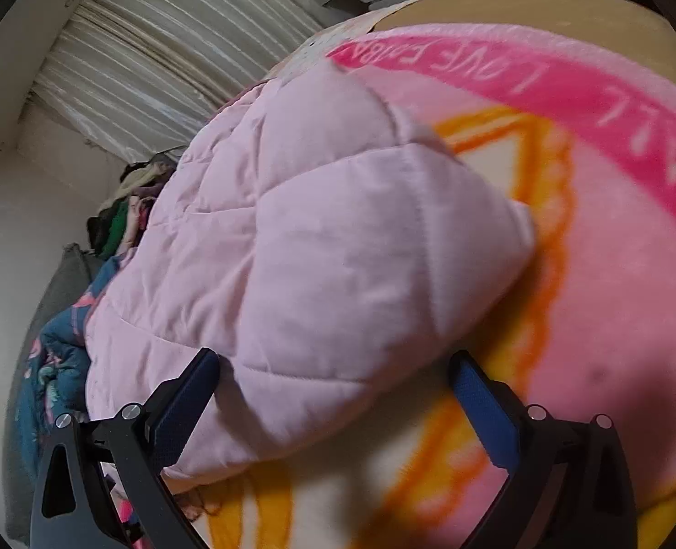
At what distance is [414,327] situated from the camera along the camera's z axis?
0.263 feet

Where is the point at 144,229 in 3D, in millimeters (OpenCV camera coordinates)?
(-1417, -327, 1686)

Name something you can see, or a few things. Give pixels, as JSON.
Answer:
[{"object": "dark floral duvet", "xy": [53, 377]}, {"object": "pink blanket", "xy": [611, 294]}]

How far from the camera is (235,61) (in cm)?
181.1

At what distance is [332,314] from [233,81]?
268.0 cm

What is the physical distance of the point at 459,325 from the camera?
0.084 m

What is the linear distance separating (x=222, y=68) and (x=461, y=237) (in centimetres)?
268.9

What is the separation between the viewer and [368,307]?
81mm

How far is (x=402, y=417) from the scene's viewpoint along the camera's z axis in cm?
10.7

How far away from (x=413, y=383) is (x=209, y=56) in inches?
107.36

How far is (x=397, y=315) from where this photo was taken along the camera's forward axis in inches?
3.13

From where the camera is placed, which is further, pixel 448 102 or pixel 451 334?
pixel 448 102

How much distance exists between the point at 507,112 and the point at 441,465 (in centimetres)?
19.4

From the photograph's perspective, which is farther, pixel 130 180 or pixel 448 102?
pixel 130 180

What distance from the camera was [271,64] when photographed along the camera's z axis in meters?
1.954

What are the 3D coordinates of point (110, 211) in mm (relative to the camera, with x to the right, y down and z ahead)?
(-1758, -487, 1598)

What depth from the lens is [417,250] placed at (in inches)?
3.16
